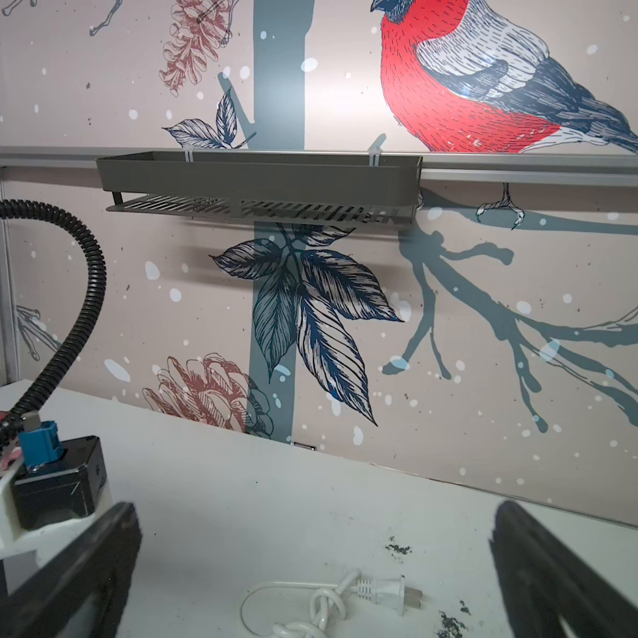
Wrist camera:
Getting the TCP in line with the plug seen at x=386, y=592 takes 7 cm to the right and 28 cm down.
The plug seen at x=386, y=592 has a depth from the camera of 33 cm.
